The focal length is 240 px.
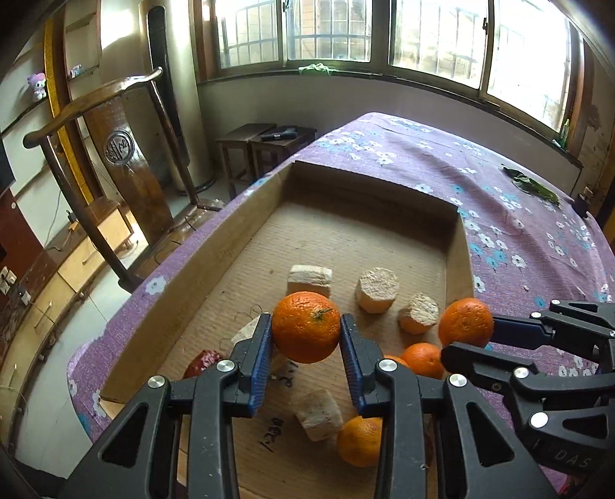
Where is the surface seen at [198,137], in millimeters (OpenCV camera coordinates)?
(-824, -926, 1489)

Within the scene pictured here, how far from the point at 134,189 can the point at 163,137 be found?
4.156 ft

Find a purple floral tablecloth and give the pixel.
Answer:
[519, 230]

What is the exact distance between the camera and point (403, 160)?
37.7 centimetres

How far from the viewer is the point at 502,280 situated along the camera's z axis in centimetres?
19.8

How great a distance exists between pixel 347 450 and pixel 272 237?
18.9cm

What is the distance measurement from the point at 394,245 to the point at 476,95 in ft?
4.517

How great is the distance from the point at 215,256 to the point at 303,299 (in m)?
0.104

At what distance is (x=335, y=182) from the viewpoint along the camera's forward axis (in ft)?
0.838

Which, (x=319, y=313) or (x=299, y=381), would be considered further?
(x=299, y=381)

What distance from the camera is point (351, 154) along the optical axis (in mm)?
374

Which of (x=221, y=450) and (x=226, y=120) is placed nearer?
(x=221, y=450)

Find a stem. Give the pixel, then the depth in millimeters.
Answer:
(319, 314), 105 millimeters

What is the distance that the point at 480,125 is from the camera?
2.777 ft

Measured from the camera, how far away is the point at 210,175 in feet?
5.813

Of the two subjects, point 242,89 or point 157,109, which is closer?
point 157,109

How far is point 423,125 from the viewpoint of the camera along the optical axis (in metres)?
0.562

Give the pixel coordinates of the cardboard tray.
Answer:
[215,265]

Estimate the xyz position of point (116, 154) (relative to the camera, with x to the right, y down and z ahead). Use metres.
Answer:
(-0.496, -0.274, 0.419)

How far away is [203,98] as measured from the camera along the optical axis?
1422 millimetres

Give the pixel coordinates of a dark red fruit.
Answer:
(202, 363)
